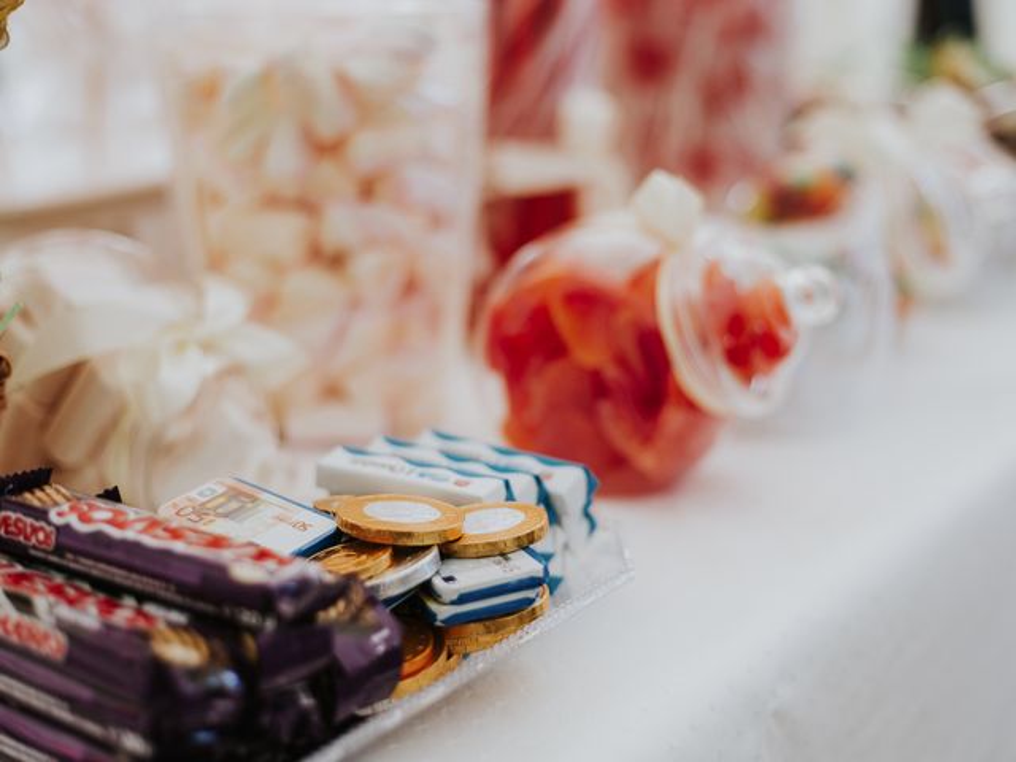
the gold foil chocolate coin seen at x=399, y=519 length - 40 mm
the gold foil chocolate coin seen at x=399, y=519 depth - 566 mm
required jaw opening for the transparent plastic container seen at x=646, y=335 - 107 mm
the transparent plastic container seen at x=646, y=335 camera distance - 713 mm
